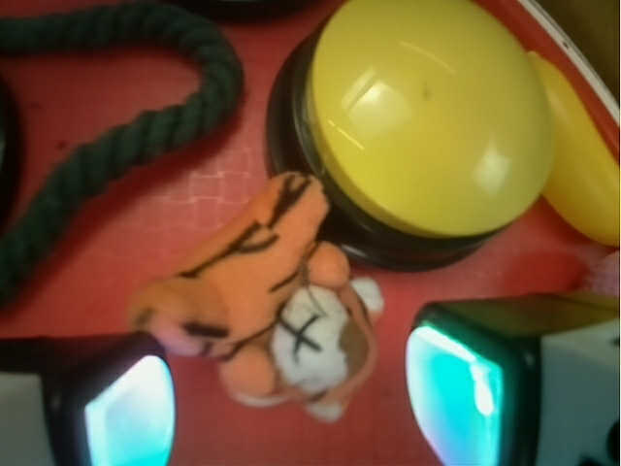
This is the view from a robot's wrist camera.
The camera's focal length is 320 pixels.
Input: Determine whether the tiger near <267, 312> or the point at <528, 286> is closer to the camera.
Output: Of the tiger near <267, 312> and the point at <528, 286>, the camera is closer to the tiger near <267, 312>.
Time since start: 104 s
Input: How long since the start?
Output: 104 seconds.
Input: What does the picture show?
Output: A plush tiger lies on a red surface between two glowing gripper fingers, near a yellow dome with a black base and a dark green rope.
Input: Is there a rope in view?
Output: Yes, a dark green one.
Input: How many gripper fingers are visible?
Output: There are two gripper fingers visible.
